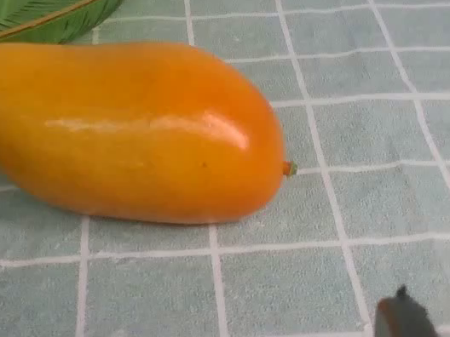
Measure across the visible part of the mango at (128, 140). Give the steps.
Real span ≈ 6.4 cm
Edges: (128, 42), (128, 219)
Apparent span = 219 − 42 = 177 px
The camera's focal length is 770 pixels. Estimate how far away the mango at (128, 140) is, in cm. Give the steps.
Depth = focal length × real span / apparent span = 770 × 6.4 / 177 = 27.8 cm
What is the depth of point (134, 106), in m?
0.256
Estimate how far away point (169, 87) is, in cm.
25.8
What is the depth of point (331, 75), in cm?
35.8
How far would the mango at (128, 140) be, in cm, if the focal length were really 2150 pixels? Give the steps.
Depth = focal length × real span / apparent span = 2150 × 6.4 / 177 = 77.7 cm
